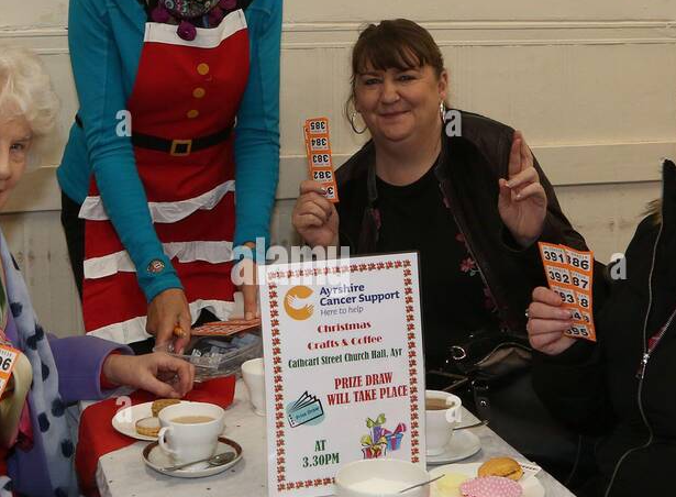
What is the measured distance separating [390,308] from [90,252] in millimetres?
1552

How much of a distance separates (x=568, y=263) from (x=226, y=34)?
4.76 ft

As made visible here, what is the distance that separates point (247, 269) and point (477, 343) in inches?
26.1

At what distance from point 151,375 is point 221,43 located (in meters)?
1.09

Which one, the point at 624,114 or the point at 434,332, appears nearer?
the point at 434,332

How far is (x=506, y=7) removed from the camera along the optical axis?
13.6ft

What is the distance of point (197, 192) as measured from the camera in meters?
3.31

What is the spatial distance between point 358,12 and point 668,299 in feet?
6.65

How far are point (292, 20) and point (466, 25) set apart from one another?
2.05 ft

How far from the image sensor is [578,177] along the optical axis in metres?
4.30

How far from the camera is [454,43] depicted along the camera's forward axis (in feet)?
13.4

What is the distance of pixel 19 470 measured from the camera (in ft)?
7.97

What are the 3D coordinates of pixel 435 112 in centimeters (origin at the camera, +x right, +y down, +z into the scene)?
(25, -35, 305)

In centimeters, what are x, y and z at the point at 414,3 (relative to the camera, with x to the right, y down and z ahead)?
(26, -83, 403)

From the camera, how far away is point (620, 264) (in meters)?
2.50

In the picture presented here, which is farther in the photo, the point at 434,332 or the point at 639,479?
the point at 434,332

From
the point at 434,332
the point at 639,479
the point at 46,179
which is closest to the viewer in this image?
the point at 639,479

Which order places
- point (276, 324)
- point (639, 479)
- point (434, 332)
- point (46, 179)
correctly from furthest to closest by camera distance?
point (46, 179) > point (434, 332) > point (639, 479) > point (276, 324)

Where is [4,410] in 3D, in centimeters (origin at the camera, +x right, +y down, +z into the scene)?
(-65, 31, 220)

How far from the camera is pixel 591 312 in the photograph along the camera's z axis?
2.08m

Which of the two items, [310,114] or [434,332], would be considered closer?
[434,332]

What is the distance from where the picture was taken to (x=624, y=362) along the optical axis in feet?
7.45

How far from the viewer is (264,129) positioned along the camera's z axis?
3.28 metres
